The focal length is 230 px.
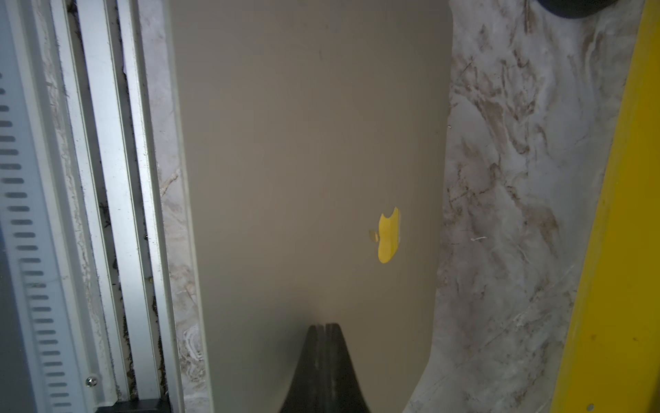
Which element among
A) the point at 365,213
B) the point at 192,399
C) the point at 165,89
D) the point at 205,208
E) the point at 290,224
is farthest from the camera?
the point at 192,399

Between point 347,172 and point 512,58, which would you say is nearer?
point 347,172

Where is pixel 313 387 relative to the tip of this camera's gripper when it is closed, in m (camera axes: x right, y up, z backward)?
(-0.004, 0.003, 0.030)

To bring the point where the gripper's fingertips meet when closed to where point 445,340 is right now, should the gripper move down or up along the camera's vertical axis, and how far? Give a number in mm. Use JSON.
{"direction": "down", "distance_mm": 89}

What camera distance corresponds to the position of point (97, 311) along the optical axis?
0.712 ft

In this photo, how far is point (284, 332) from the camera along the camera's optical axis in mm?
86

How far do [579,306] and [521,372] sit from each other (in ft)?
0.313

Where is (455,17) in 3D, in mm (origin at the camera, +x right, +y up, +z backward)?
(114, 153, -202)

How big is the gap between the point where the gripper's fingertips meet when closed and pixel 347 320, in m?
0.023

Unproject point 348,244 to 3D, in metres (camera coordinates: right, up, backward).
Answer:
(0.011, -0.017, -0.110)

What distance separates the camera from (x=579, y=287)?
0.843 feet

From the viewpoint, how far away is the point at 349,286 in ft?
0.371

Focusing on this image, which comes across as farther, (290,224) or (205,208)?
(290,224)

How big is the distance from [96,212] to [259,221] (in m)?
0.224

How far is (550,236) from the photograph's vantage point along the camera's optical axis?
245 mm

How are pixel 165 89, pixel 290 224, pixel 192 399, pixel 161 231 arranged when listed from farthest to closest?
pixel 192 399 > pixel 161 231 > pixel 165 89 > pixel 290 224

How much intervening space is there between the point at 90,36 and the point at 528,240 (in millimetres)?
436

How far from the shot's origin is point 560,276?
0.833ft

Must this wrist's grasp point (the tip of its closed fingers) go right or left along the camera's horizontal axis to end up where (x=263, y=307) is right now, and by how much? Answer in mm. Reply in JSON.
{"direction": "left", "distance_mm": 22}

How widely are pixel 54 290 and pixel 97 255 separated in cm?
4.9

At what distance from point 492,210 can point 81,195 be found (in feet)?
1.262

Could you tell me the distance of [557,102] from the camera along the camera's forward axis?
221 mm

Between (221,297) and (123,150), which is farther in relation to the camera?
(123,150)

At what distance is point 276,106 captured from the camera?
0.252 feet

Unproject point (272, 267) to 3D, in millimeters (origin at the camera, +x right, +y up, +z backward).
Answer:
(-18, -20, -81)

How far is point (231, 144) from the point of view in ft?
0.222

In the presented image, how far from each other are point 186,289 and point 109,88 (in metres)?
0.175
